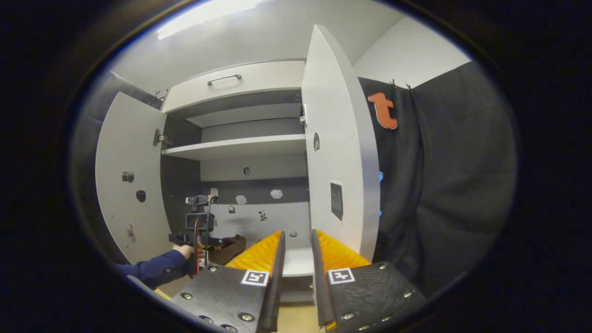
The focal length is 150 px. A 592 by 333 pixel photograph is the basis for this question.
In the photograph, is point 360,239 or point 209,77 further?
point 209,77

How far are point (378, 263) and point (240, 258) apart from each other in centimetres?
9.3

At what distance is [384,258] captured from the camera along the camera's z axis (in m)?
0.62

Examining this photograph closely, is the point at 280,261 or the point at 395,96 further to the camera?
the point at 395,96

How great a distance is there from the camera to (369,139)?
0.308ft

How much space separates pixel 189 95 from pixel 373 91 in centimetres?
87.0

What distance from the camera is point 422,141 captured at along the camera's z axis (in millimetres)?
607

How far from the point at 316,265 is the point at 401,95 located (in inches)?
41.51

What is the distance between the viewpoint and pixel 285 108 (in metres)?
0.49

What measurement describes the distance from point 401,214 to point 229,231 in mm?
892

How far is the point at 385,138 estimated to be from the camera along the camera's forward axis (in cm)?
62.4

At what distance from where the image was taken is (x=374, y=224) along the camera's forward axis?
9.2 centimetres

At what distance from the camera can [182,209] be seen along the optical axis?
1.406 ft

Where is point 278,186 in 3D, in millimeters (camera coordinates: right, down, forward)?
(-82, 80, 645)

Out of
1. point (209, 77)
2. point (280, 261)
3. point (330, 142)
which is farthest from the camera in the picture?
point (209, 77)

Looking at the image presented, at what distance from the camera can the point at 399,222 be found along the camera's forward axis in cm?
62.1

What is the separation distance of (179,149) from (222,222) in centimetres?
46.5

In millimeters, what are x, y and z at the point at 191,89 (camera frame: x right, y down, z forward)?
(-326, -286, 307)

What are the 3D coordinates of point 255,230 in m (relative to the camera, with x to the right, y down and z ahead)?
(-0.197, 0.321, 0.630)

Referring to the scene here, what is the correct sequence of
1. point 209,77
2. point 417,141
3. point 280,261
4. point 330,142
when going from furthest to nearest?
point 417,141
point 209,77
point 330,142
point 280,261

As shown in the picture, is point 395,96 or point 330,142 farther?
point 395,96

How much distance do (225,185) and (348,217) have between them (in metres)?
0.63

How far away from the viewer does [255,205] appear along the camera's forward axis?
0.64m
